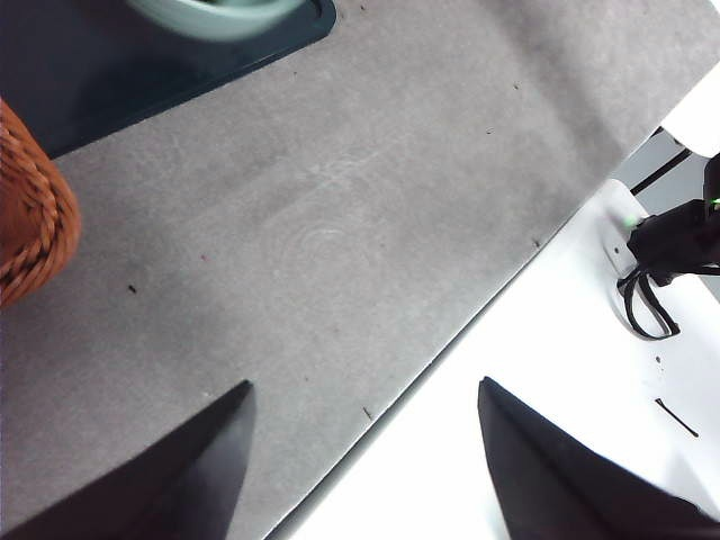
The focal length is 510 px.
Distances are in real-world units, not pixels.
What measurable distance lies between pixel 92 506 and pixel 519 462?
70 millimetres

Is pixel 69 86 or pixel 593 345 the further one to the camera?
pixel 593 345

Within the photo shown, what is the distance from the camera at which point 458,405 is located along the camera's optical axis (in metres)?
0.36

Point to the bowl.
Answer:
(215,15)

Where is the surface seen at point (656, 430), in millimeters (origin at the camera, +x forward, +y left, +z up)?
(439, -246, -137)

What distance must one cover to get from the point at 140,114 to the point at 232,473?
275 mm

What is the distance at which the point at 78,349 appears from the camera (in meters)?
0.27

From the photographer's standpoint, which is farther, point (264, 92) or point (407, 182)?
point (407, 182)

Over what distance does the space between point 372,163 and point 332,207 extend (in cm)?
5.5

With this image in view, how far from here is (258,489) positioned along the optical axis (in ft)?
0.94

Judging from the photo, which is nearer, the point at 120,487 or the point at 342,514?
the point at 120,487

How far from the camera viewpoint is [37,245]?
0.21 metres

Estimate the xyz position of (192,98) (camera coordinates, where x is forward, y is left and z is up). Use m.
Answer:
(0.337, 0.115, 0.113)

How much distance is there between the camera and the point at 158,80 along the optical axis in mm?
327

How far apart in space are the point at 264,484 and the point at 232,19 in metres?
0.31

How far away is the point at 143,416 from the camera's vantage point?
0.27m

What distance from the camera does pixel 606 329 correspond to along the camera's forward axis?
449 millimetres

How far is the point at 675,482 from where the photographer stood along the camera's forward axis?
43.2 centimetres
